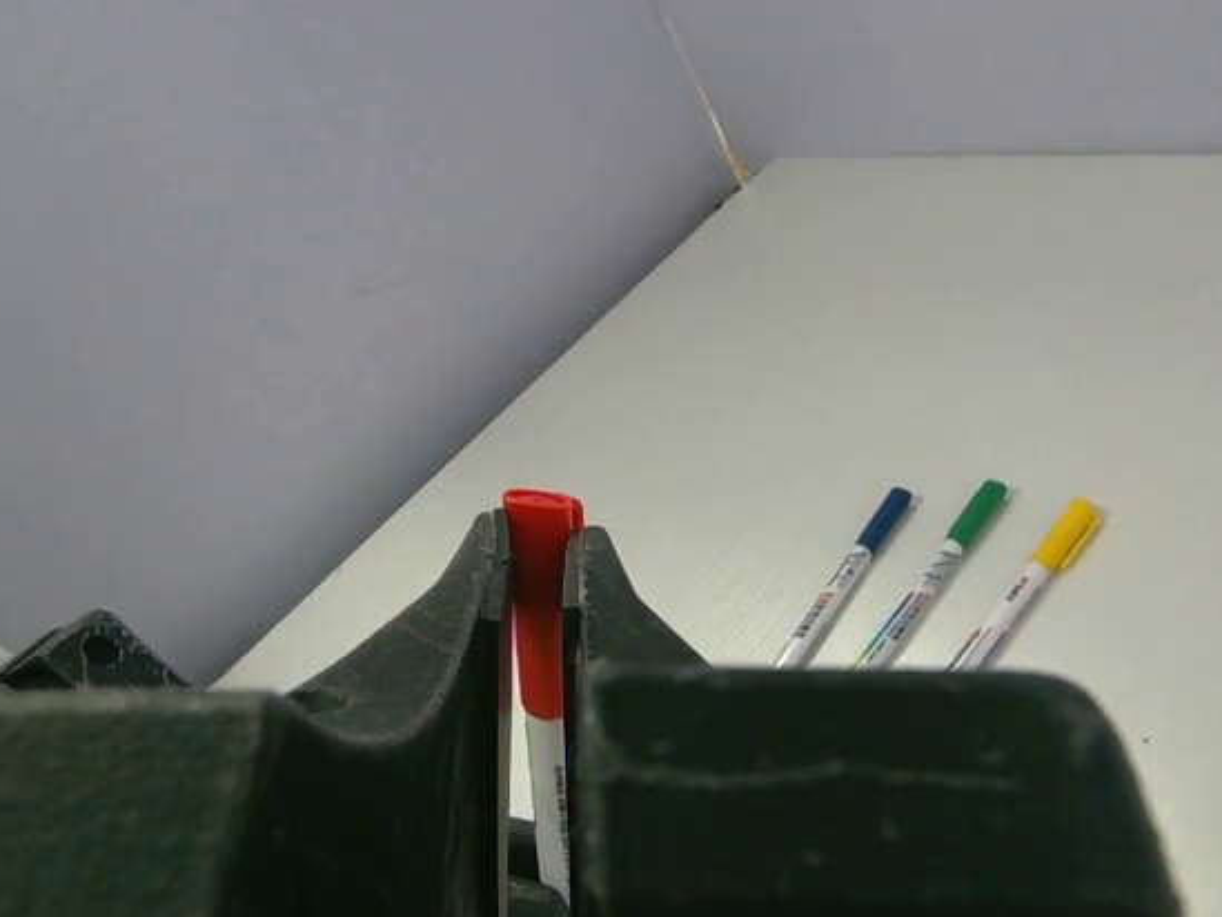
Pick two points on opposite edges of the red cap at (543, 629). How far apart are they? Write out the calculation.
Actual size ≈ 4.0 cm
Opposite edges: (543, 492), (543, 717)
Size in the image = 717 - 492 = 225 px
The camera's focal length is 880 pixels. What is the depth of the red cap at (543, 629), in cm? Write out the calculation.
Distance from the camera = focal length · actual size / size in the image = 880 · 4.0 / 225 = 15.6 cm
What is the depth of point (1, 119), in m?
0.551
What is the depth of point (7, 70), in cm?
54.7
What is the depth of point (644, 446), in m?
0.628
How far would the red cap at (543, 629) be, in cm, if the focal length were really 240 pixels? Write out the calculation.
Distance from the camera = focal length · actual size / size in the image = 240 · 4.0 / 225 = 4.3 cm
